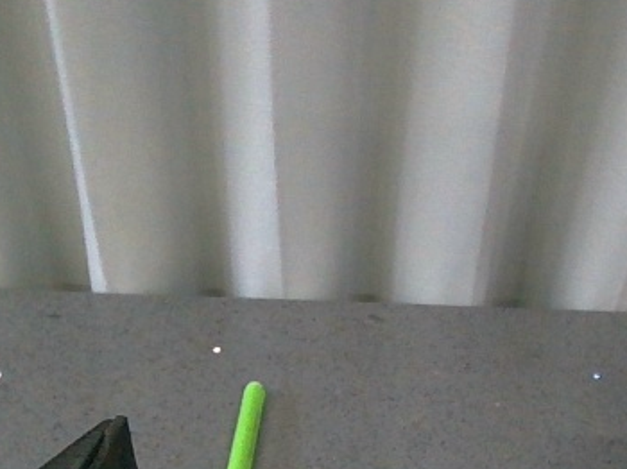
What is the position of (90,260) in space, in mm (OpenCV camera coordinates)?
(-199, 24, 650)

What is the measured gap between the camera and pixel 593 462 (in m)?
0.47

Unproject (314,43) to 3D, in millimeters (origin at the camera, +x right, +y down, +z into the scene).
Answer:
(1, -141, 548)

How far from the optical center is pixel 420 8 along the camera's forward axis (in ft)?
1.79

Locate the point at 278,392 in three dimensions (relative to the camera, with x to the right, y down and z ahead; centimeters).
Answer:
(-2.6, 12.0, 53.7)

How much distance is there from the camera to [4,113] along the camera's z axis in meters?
0.62

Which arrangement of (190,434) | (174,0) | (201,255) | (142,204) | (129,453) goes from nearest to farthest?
1. (129,453)
2. (190,434)
3. (174,0)
4. (142,204)
5. (201,255)

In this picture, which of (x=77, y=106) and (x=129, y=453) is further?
(x=77, y=106)

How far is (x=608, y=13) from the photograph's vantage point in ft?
1.81

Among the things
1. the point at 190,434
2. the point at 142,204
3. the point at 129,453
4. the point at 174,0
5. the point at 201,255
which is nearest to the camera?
the point at 129,453

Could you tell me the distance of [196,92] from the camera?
0.60m

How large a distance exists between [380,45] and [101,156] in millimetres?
240

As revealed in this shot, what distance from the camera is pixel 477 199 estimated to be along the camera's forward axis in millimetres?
598

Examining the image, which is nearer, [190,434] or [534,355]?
[190,434]

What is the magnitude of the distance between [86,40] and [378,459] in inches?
14.56

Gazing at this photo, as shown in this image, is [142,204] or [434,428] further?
[142,204]

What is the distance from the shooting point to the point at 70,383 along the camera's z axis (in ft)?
1.79

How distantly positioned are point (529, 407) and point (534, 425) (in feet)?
0.07

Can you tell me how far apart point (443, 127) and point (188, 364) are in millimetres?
277

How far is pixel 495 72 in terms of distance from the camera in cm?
54.5

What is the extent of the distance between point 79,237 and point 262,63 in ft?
0.82

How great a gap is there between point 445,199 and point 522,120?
0.09 m

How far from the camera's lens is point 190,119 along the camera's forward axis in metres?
0.61
